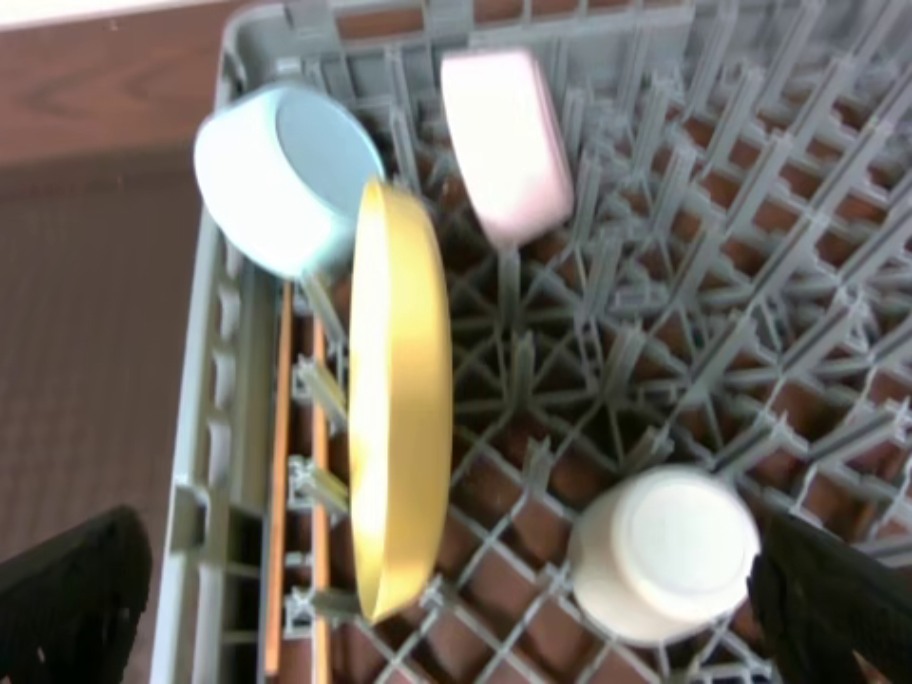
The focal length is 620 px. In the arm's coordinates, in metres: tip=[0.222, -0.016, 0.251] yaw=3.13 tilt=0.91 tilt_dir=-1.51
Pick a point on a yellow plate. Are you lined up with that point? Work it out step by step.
Yellow plate: pixel (398, 380)
Going straight down, the gripper lands at: (498, 630)
Offset right in the image ~ -0.022 m
Offset up in the image ~ 0.063 m
Image right, in the arm's axes = (cos(yaw), sin(yaw)) = (cos(3.13), sin(3.13)) = (-1.000, 0.012)
Image up, in the arm's axes = (-sin(yaw), cos(yaw)) = (-0.012, -1.000)
Move = offset right * image right + offset up * image up = -0.022 * (-1.000, 0.012) + 0.063 * (-0.012, -1.000) = (0.021, -0.063) m
New position = tip + move = (0.222, -0.016) + (0.021, -0.063) = (0.243, -0.079) m
Distance to move = sqrt(0.021**2 + (-0.063)**2) = 0.066 m
Lined up (within 0.02 m)? 0.066 >= 0.02, so no
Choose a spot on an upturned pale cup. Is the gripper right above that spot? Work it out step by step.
Upturned pale cup: pixel (662, 551)
Going straight down, the gripper lands at: (498, 630)
Offset right in the image ~ 0.069 m
Offset up in the image ~ 0.025 m
Image right, in the arm's axes = (cos(yaw), sin(yaw)) = (cos(3.13), sin(3.13)) = (-1.000, 0.012)
Image up, in the arm's axes = (-sin(yaw), cos(yaw)) = (-0.012, -1.000)
Move = offset right * image right + offset up * image up = 0.069 * (-1.000, 0.012) + 0.025 * (-0.012, -1.000) = (-0.069, -0.024) m
New position = tip + move = (0.222, -0.016) + (-0.069, -0.024) = (0.153, -0.040) m
Distance to move = sqrt((-0.069)**2 + (-0.024)**2) = 0.073 m
Lined up (within 0.02 m)? 0.073 >= 0.02, so no
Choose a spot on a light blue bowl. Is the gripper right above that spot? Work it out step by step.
Light blue bowl: pixel (291, 175)
Going straight down, the gripper lands at: (498, 630)
Offset right in the image ~ -0.098 m
Offset up in the image ~ 0.215 m
Image right, in the arm's axes = (cos(yaw), sin(yaw)) = (cos(3.13), sin(3.13)) = (-1.000, 0.012)
Image up, in the arm's axes = (-sin(yaw), cos(yaw)) = (-0.012, -1.000)
Move = offset right * image right + offset up * image up = -0.098 * (-1.000, 0.012) + 0.215 * (-0.012, -1.000) = (0.095, -0.216) m
New position = tip + move = (0.222, -0.016) + (0.095, -0.216) = (0.317, -0.232) m
Distance to move = sqrt(0.095**2 + (-0.216)**2) = 0.236 m
Lined up (within 0.02 m)? 0.236 >= 0.02, so no
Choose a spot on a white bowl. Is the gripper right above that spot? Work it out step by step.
White bowl: pixel (506, 116)
Going straight down, the gripper lands at: (498, 630)
Offset right in the image ~ 0.016 m
Offset up in the image ~ 0.239 m
Image right, in the arm's axes = (cos(yaw), sin(yaw)) = (cos(3.13), sin(3.13)) = (-1.000, 0.012)
Image up, in the arm's axes = (-sin(yaw), cos(yaw)) = (-0.012, -1.000)
Move = offset right * image right + offset up * image up = 0.016 * (-1.000, 0.012) + 0.239 * (-0.012, -1.000) = (-0.019, -0.239) m
New position = tip + move = (0.222, -0.016) + (-0.019, -0.239) = (0.203, -0.255) m
Distance to move = sqrt((-0.019)**2 + (-0.239)**2) = 0.240 m
Lined up (within 0.02 m)? 0.240 >= 0.02, so no
